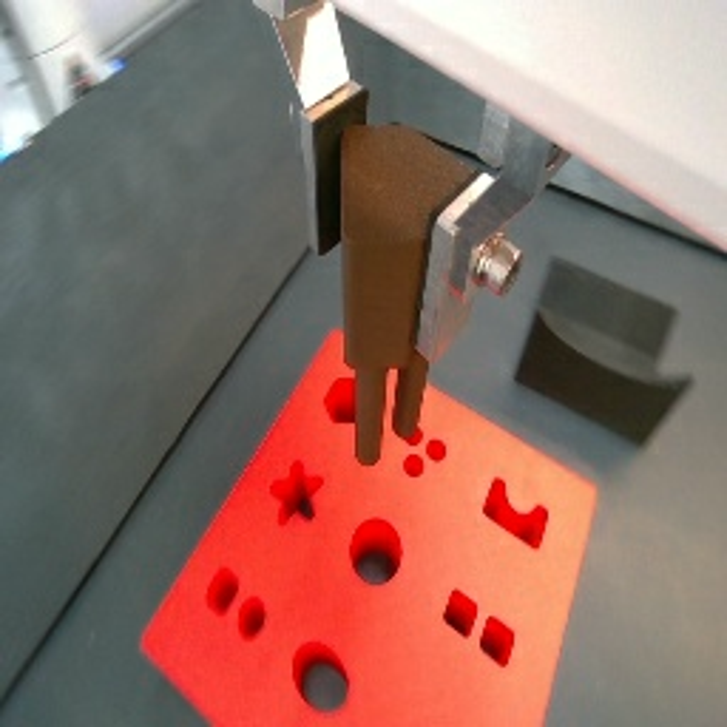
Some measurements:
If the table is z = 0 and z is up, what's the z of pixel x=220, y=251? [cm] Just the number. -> 5.3
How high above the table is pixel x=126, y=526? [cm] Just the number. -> 0.0
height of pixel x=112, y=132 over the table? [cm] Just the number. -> 14.7
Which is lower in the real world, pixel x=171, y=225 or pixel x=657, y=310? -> pixel x=657, y=310
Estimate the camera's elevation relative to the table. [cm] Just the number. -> 35.0
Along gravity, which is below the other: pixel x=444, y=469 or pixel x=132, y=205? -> pixel x=444, y=469
